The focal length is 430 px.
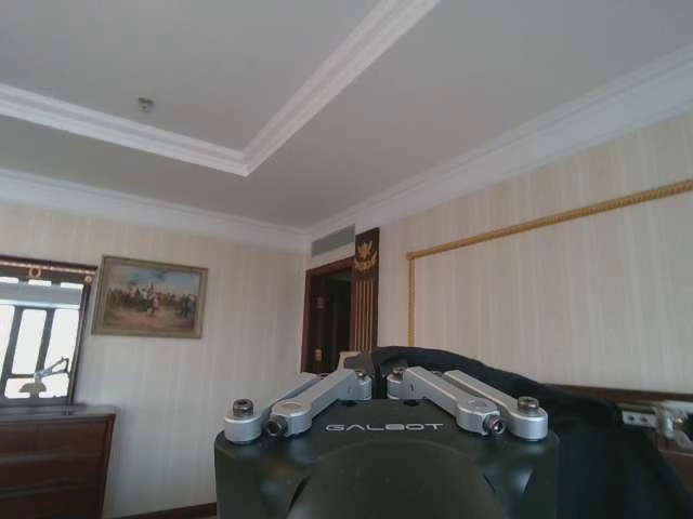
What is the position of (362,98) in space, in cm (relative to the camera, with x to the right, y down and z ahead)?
(6.5, -77.8, 200.1)

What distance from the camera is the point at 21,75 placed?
205.8cm

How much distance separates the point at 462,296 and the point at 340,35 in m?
1.49

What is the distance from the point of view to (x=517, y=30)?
1557 mm

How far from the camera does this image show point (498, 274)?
2.26 meters

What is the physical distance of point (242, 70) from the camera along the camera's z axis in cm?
199.4

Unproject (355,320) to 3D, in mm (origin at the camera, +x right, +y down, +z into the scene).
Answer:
(56, 427, 3257)

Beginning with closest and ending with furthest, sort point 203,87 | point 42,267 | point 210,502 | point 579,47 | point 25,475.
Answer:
point 579,47
point 203,87
point 25,475
point 42,267
point 210,502

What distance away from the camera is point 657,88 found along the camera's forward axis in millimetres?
1724

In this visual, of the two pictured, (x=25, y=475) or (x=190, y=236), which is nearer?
(x=25, y=475)

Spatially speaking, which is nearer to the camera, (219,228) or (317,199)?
(317,199)

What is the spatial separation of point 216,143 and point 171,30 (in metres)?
0.98

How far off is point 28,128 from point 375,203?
2193 mm

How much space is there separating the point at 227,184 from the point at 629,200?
7.968ft

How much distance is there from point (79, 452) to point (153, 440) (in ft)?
2.27

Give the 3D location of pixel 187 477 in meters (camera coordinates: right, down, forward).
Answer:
(-1.241, 1.650, 3.281)

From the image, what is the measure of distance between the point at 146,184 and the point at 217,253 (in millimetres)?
836

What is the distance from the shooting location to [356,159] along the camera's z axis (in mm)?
2639

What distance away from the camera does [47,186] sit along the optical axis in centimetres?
305.1

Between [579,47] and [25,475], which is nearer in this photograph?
[579,47]

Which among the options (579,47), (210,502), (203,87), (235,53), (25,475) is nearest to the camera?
(579,47)

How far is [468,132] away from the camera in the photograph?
228.4cm

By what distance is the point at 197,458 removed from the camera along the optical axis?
10.958 ft
